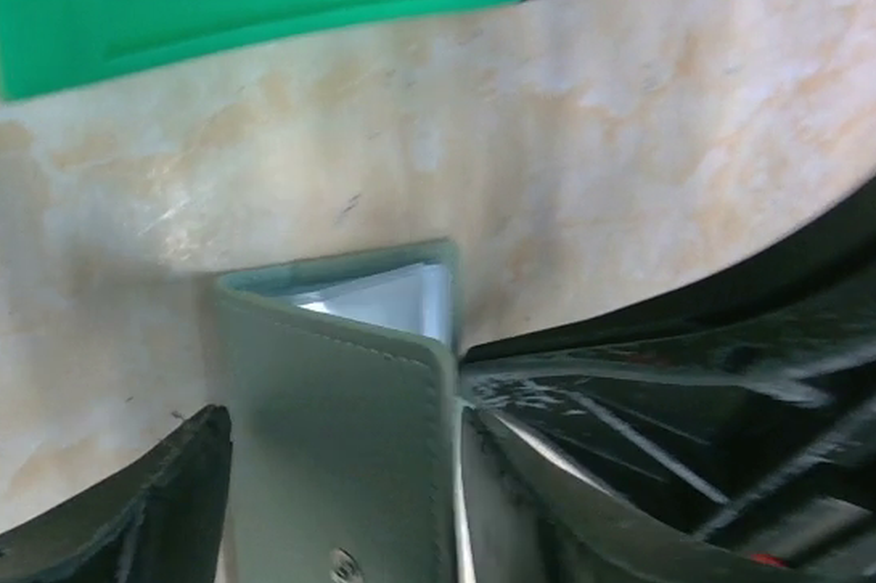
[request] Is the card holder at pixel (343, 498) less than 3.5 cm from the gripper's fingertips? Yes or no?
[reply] yes
